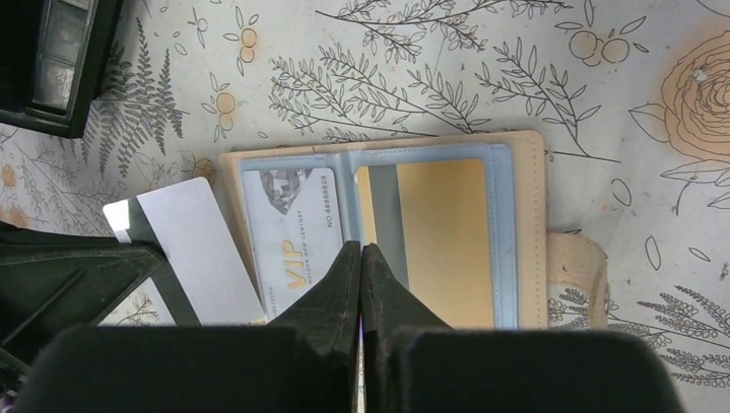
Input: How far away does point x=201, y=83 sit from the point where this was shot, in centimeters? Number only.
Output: 23.5
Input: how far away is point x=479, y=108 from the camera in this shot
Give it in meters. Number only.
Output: 0.173
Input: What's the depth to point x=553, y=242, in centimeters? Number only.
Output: 17.1
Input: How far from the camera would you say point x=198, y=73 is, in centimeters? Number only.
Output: 23.5
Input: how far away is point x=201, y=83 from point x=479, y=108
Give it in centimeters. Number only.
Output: 15.0
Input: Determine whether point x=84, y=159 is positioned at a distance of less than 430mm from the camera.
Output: Yes.
